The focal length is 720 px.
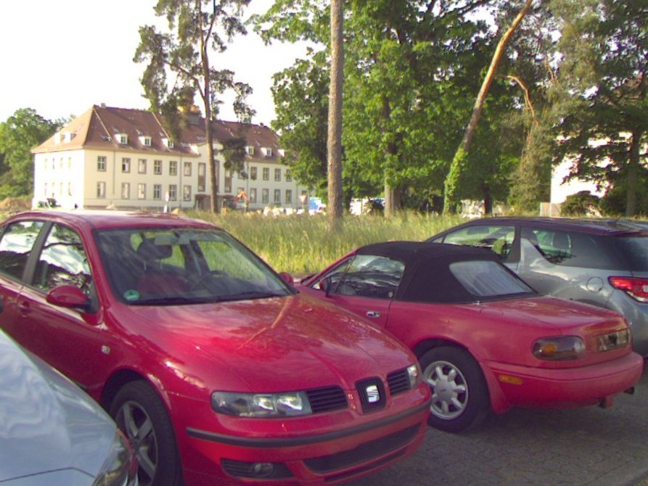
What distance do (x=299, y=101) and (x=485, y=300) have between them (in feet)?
224

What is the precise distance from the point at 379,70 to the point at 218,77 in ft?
57.2

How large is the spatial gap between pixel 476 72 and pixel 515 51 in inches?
128

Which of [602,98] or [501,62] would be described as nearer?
[501,62]

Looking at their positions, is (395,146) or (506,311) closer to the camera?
(506,311)

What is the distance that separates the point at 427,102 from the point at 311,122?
23.8 metres

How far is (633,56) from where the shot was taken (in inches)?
2213

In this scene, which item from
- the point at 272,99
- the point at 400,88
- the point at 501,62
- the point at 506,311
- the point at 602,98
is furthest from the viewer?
the point at 272,99

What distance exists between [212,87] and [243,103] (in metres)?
2.95

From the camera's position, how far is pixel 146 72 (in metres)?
53.2

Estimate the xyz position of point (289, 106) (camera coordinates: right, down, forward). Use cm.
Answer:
(-359, -1336, 7295)

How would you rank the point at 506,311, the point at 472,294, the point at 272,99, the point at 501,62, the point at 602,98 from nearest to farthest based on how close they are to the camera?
the point at 506,311
the point at 472,294
the point at 501,62
the point at 602,98
the point at 272,99

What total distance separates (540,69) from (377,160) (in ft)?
37.5

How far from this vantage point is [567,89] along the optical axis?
44.6 m

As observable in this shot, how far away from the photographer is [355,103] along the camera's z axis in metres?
48.3

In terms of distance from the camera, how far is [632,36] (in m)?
57.8

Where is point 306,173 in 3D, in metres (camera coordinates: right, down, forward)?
(-2.01, -7.21, 77.00)

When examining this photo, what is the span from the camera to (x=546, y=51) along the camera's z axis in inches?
1797

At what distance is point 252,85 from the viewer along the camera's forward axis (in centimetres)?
5664

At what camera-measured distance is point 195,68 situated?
57500 millimetres

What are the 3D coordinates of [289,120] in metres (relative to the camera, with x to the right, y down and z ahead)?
(-3.74, -12.44, 75.77)

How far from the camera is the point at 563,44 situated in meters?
42.4

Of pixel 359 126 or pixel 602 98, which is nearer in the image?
pixel 359 126
